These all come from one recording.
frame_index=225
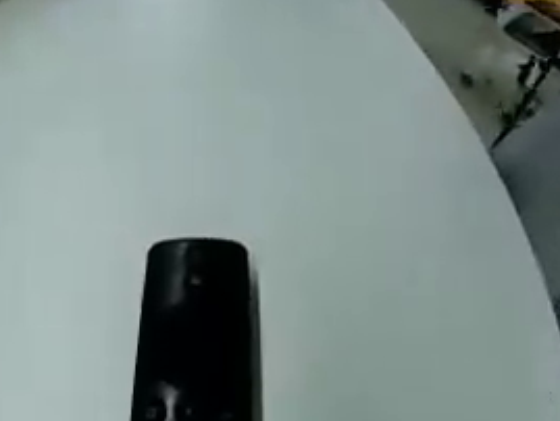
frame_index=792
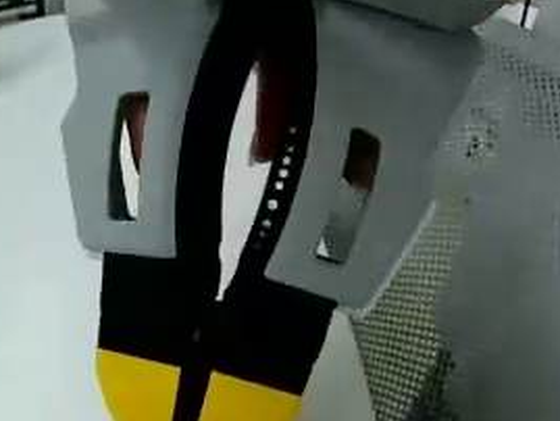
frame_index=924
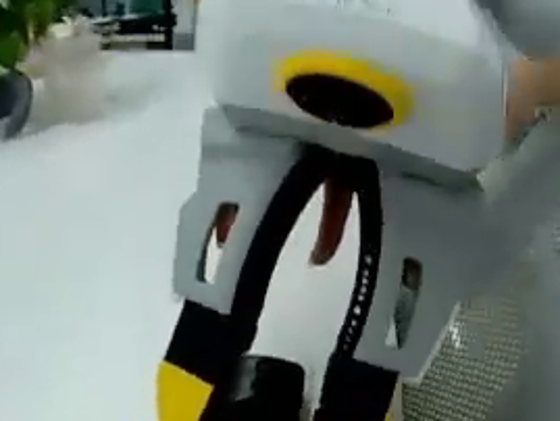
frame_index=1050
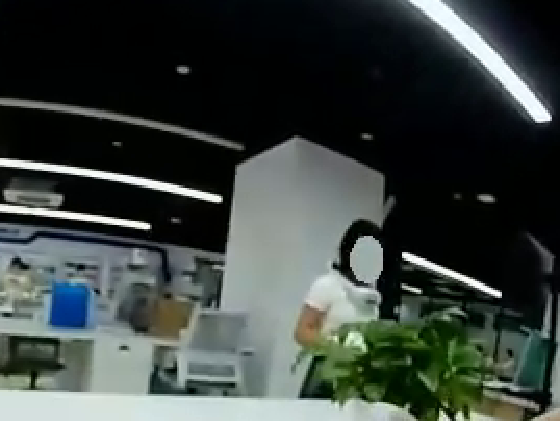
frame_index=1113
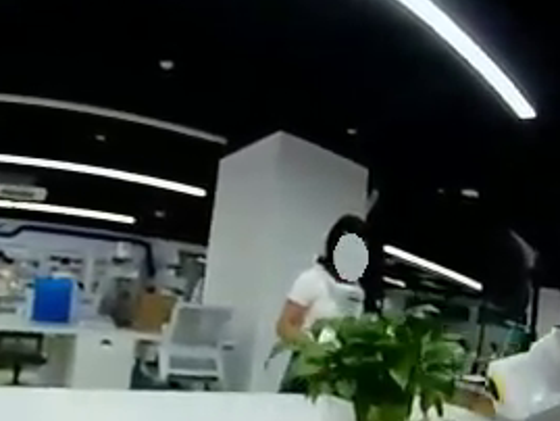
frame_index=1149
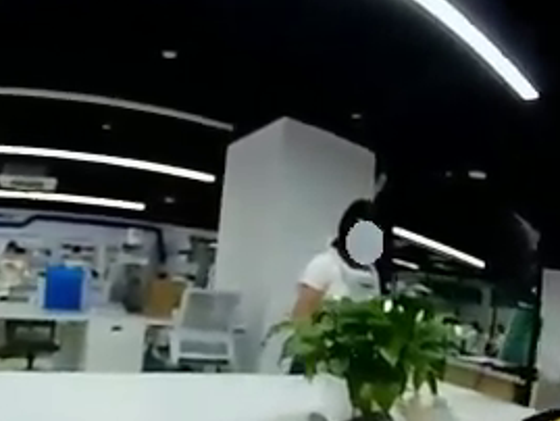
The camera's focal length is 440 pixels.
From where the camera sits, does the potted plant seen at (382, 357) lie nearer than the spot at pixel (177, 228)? yes
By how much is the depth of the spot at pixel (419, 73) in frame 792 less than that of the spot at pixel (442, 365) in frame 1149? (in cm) 69.9 cm
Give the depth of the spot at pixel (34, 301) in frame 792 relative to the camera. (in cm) 18.5 cm
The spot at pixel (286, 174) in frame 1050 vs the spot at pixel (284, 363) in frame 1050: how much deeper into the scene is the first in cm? 52.2 cm
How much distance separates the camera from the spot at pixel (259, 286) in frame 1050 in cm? 341.6 cm
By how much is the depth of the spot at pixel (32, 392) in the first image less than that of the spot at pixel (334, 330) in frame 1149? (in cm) 70.7 cm
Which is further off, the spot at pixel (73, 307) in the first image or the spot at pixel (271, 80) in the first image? the spot at pixel (271, 80) in the first image
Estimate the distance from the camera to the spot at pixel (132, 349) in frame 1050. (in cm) 251.1 cm
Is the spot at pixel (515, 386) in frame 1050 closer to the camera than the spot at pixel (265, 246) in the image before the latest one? yes
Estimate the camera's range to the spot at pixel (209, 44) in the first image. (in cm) 31.4 cm
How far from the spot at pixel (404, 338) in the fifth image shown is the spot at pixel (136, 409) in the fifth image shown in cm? 61.9 cm
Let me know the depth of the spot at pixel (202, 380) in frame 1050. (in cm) 268.8 cm
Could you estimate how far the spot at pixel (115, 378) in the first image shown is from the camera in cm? 13.8 cm
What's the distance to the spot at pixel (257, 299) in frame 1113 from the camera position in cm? 318.0 cm
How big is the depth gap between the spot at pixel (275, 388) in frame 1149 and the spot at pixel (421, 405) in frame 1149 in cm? 49.9 cm
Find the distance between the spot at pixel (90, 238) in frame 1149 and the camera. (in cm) 432.3 cm
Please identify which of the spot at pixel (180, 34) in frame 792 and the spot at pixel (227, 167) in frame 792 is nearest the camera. the spot at pixel (180, 34) in frame 792
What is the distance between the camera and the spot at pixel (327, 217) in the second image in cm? 9.4 cm
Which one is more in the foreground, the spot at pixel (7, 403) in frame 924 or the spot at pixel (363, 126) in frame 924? the spot at pixel (363, 126) in frame 924
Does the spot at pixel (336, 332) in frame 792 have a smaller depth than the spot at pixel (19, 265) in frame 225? no
